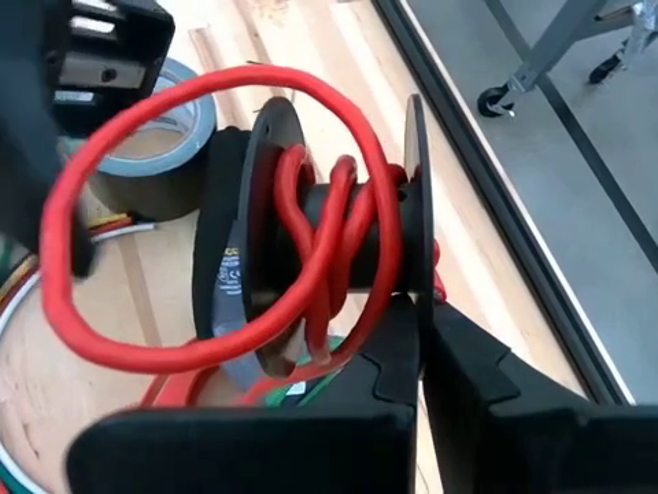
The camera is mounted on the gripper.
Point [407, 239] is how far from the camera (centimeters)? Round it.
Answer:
Roughly 11 cm.
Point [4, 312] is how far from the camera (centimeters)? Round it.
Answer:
Roughly 33 cm.
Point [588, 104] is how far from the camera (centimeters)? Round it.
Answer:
Roughly 163 cm.
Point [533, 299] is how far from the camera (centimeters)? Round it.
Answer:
Roughly 39 cm.
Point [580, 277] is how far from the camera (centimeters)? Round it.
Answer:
Roughly 134 cm.
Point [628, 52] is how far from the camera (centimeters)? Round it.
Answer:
Roughly 132 cm.
